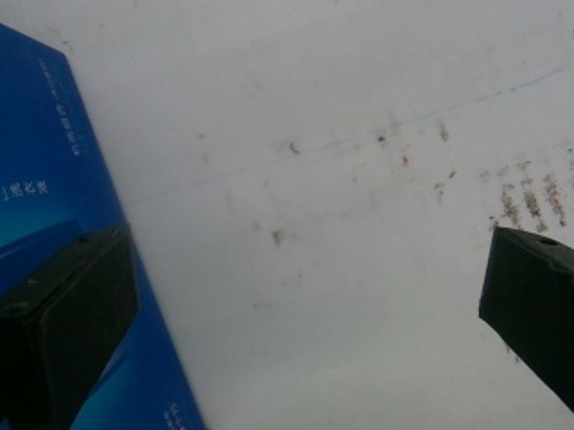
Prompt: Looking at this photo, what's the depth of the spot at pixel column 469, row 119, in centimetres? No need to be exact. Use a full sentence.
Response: The distance between the camera and the spot at pixel column 469, row 119 comes out to 21 cm.

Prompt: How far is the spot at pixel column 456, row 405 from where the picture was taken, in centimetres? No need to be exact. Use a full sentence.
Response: The distance between the camera and the spot at pixel column 456, row 405 comes out to 23 cm.

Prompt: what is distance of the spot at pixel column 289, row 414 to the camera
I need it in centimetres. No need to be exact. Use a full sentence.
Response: The spot at pixel column 289, row 414 appears at a camera distance of 24 cm.

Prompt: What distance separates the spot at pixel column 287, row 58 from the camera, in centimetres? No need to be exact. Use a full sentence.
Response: The distance between the lens and the spot at pixel column 287, row 58 is 20 cm.

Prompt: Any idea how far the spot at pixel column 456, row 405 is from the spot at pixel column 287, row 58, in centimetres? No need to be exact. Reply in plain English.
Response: Straight-line distance, the spot at pixel column 456, row 405 to the spot at pixel column 287, row 58: 22 cm.

